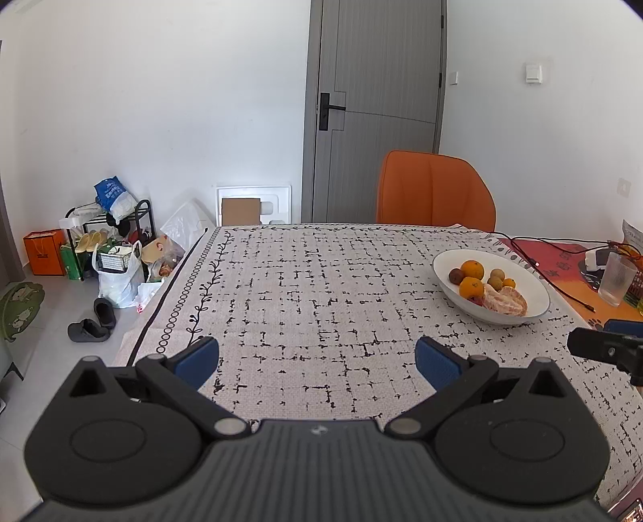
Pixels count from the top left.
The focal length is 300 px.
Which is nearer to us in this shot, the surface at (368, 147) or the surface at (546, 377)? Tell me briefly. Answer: The surface at (546, 377) is closest.
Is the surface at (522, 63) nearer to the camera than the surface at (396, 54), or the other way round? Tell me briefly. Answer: That would be the surface at (522, 63).
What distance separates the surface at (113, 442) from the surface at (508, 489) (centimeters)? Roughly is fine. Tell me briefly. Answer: Straight line: 8 cm.
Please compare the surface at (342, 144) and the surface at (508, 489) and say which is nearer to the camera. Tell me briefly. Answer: the surface at (508, 489)
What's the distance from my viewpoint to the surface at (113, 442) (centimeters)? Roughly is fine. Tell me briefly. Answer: It's 4 cm away.
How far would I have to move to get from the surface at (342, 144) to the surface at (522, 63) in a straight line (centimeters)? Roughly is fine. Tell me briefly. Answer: approx 115 cm
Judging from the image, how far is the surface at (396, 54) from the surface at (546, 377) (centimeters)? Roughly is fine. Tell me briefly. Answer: It comes to 197 cm.
